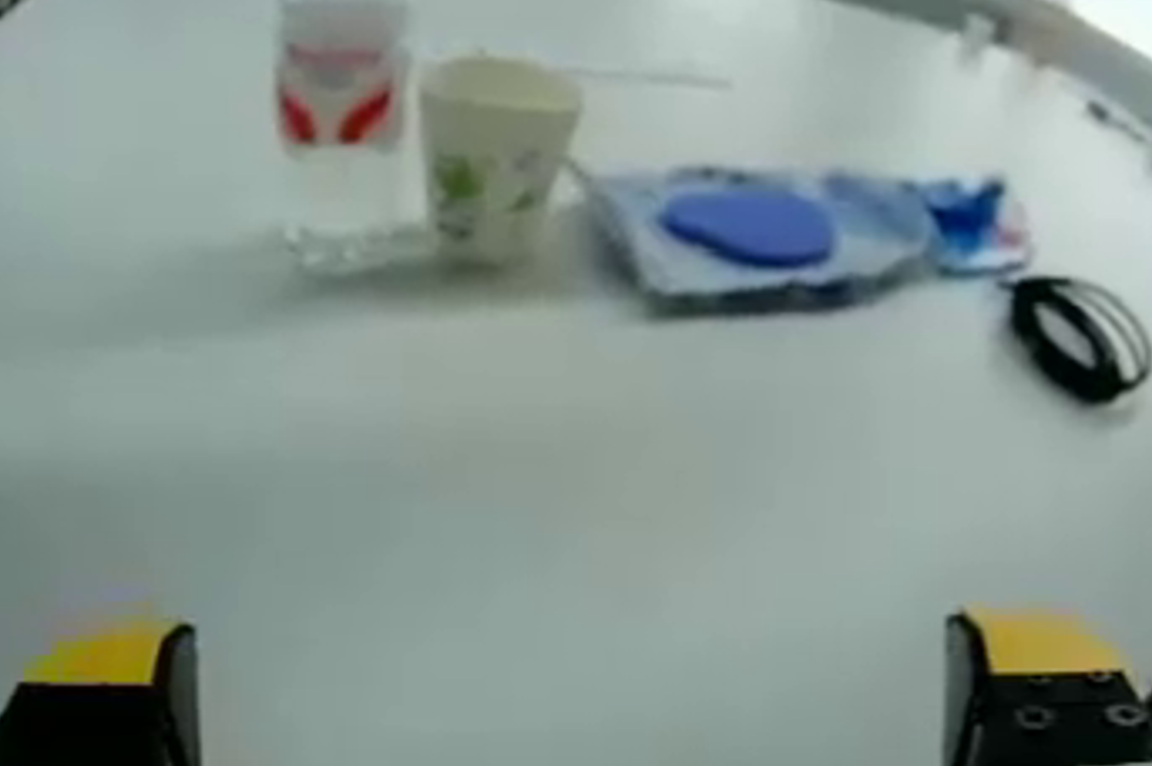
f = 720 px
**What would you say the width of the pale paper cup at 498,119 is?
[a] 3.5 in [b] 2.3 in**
[b]

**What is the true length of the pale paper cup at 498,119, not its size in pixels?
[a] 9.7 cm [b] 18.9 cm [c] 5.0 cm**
[a]

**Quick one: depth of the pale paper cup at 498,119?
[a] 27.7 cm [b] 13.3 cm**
[a]

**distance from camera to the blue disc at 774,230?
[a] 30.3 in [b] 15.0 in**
[b]

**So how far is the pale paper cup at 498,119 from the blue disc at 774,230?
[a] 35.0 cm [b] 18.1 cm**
[b]

